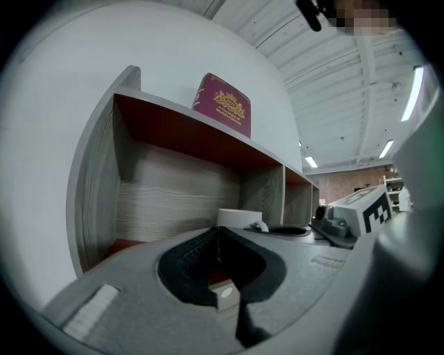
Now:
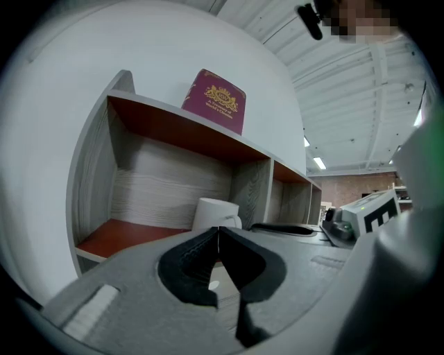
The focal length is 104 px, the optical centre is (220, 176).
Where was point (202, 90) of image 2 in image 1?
[211, 95]
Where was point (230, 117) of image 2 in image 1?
[239, 124]
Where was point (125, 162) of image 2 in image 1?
[129, 174]
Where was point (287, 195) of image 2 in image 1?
[289, 196]
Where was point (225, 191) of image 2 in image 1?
[235, 198]
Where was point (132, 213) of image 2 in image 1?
[139, 231]
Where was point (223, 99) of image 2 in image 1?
[231, 105]
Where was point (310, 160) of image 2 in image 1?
[302, 160]
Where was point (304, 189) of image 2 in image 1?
[305, 190]
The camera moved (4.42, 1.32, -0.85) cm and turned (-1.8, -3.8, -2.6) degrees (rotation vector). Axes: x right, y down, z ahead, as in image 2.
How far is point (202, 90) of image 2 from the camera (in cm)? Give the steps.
Same point in image 1: (211, 95)
Lens distortion: too large to triangulate
Estimated depth ≈ 21.2 cm
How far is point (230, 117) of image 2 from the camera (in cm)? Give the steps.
Same point in image 1: (239, 124)
Lens distortion: too large to triangulate
Estimated depth ≈ 24.6 cm
